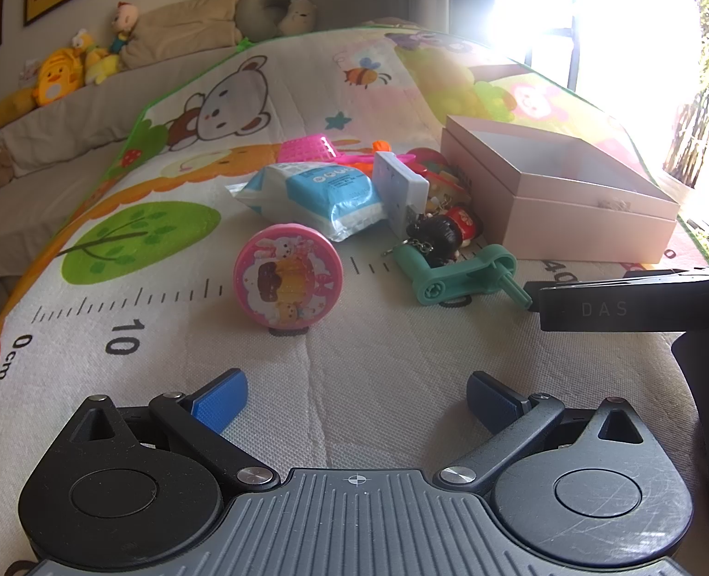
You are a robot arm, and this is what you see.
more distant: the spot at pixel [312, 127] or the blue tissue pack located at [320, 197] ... The spot at pixel [312, 127]
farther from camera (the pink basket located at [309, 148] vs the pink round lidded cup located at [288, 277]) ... The pink basket
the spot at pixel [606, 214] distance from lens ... 0.215 metres
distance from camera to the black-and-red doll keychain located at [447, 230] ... 0.221 metres
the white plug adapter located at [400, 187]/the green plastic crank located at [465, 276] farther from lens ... The white plug adapter
